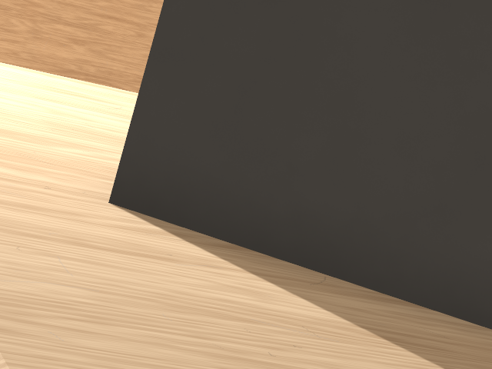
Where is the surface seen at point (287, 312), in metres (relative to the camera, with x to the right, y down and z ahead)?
(0.019, 0.059, 0.741)

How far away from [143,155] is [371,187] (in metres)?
0.123

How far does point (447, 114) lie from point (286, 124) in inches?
3.29

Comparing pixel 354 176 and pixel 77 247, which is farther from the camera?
pixel 354 176

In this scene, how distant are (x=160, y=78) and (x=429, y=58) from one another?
14.2 cm

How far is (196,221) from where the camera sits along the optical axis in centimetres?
85.0

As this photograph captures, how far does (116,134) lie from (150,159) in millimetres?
217

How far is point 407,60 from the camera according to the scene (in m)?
0.815

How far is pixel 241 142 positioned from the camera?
2.753ft

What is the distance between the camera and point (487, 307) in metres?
0.822

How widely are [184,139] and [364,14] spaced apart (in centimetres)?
11.6

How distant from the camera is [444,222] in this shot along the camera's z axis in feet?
2.695

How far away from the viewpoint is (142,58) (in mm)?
3763

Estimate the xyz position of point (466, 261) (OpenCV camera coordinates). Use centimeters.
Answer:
(11.3, 4.0, 82.1)

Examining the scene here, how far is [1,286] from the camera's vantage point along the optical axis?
2.143 ft

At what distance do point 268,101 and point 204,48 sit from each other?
0.144ft

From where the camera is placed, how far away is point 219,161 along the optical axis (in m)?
0.843

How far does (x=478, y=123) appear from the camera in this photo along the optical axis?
811mm

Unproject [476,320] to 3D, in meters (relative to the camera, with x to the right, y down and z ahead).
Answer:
(0.119, 0.070, 0.824)

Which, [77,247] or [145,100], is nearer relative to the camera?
[77,247]
